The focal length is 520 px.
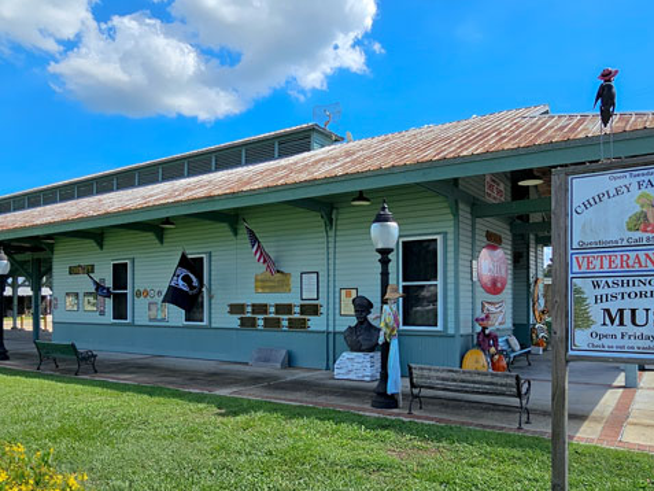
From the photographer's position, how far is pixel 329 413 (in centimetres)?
699

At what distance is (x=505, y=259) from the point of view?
11.4 metres

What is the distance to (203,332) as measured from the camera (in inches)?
528

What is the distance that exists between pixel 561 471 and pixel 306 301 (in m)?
8.48

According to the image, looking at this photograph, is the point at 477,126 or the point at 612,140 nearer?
the point at 612,140

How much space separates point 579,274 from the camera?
364 cm

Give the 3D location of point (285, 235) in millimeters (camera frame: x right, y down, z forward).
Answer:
(-906, -195, 12089)

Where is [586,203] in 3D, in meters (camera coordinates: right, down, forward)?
(1.85, -0.29, 3.66)

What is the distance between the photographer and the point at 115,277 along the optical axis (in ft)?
51.9

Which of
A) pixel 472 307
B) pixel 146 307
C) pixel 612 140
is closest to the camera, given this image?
pixel 612 140

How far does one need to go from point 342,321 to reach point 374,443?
5597 mm

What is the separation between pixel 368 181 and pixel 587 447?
5536mm

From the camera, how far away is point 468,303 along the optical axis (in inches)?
397

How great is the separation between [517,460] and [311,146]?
15.3m

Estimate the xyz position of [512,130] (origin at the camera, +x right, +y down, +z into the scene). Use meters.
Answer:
(3.35, -2.02, 9.42)

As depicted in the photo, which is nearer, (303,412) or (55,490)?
(55,490)

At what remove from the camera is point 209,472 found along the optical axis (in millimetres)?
4652

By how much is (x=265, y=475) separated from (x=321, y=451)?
31.7 inches

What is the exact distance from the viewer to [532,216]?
13338 millimetres

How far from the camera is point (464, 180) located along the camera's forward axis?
1003 cm

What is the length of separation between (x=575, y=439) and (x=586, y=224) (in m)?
3.22

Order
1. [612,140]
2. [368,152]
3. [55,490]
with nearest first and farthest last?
[55,490], [612,140], [368,152]

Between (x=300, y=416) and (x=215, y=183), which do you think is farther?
(x=215, y=183)
